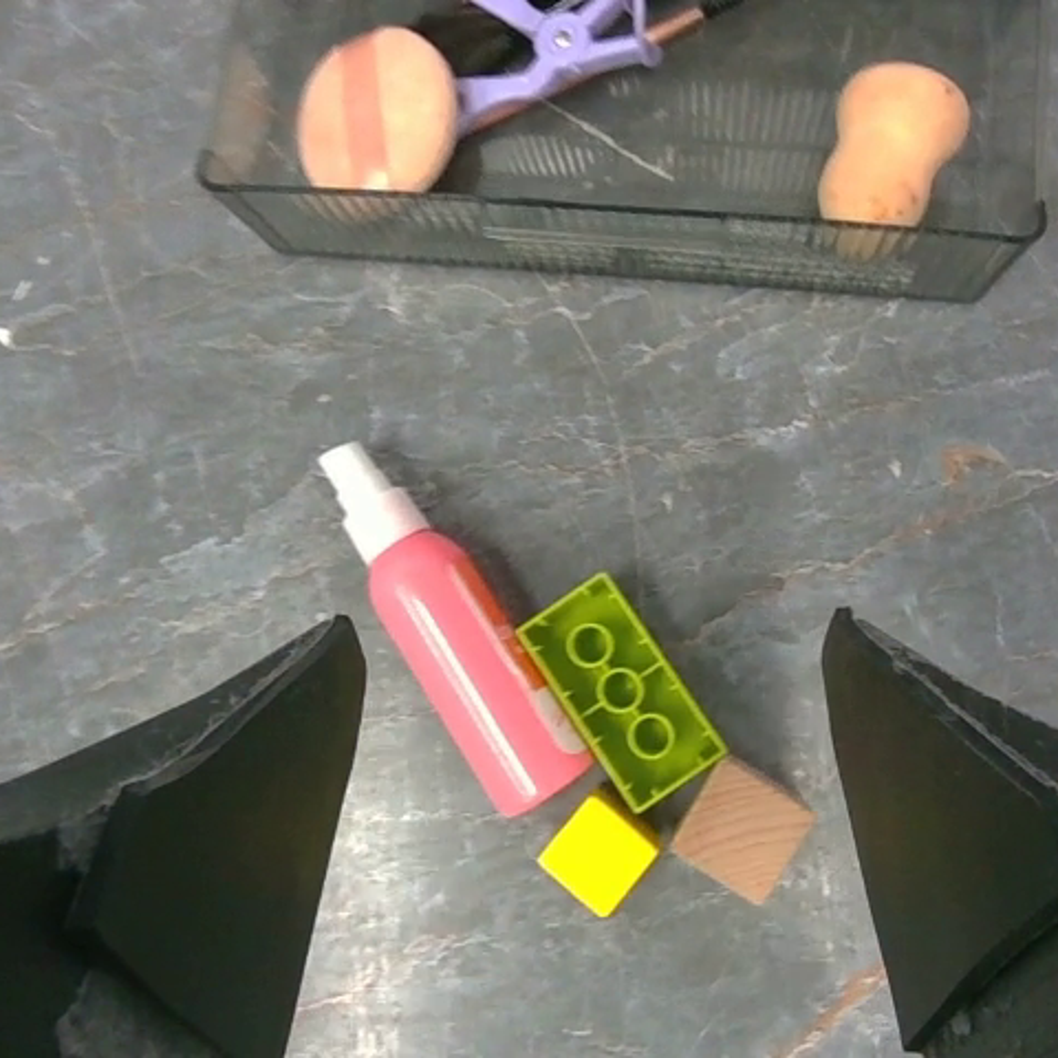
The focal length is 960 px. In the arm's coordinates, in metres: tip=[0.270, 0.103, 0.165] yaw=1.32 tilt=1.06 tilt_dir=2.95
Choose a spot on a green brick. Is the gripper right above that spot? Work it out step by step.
Green brick: at (622, 693)
Where the gripper would land: (642, 664)
Gap right in the image ≈ -0.006 m
Gap up in the image ≈ -0.008 m
Image right, in the arm's axes = (cos(yaw), sin(yaw)) = (cos(1.32), sin(1.32)) = (0.248, 0.969)
Image up, in the arm's axes = (-sin(yaw), cos(yaw)) = (-0.969, 0.248)
Move = gap right × image right + gap up × image up = -0.006 × (0.248, 0.969) + (-0.008) × (-0.969, 0.248) = (0.006, -0.008) m
Target = tip + move = (0.270, 0.103) + (0.006, -0.008) = (0.276, 0.095) m
Length of the move = √(0.006² + (-0.008)²) = 0.010 m
Lined up (within 0.02 m)? 0.010 < 0.02, so yes
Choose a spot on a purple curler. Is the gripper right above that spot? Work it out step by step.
Purple curler: at (576, 54)
Where the gripper would land: (642, 664)
Gap right in the image ≈ -0.019 m
Gap up in the image ≈ 0.190 m
Image right, in the arm's axes = (cos(yaw), sin(yaw)) = (cos(1.32), sin(1.32)) = (0.248, 0.969)
Image up, in the arm's axes = (-sin(yaw), cos(yaw)) = (-0.969, 0.248)
Move = gap right × image right + gap up × image up = -0.019 × (0.248, 0.969) + 0.190 × (-0.969, 0.248) = (-0.189, 0.029) m
Target = tip + move = (0.270, 0.103) + (-0.189, 0.029) = (0.081, 0.132) m
Length of the move = √((-0.189)² + 0.029²) = 0.191 m
Lined up (within 0.02 m)? 0.191 ≥ 0.02, so no
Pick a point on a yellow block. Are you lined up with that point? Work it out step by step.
Yellow block: at (602, 849)
Where the gripper would land: (642, 664)
Gap right in the image ≈ -0.011 m
Gap up in the image ≈ -0.052 m
Image right, in the arm's axes = (cos(yaw), sin(yaw)) = (cos(1.32), sin(1.32)) = (0.248, 0.969)
Image up, in the arm's axes = (-sin(yaw), cos(yaw)) = (-0.969, 0.248)
Move = gap right × image right + gap up × image up = -0.011 × (0.248, 0.969) + (-0.052) × (-0.969, 0.248) = (0.048, -0.024) m
Target = tip + move = (0.270, 0.103) + (0.048, -0.024) = (0.318, 0.079) m
Length of the move = √(0.048² + (-0.024)²) = 0.054 m
Lined up (within 0.02 m)? 0.054 ≥ 0.02, so no
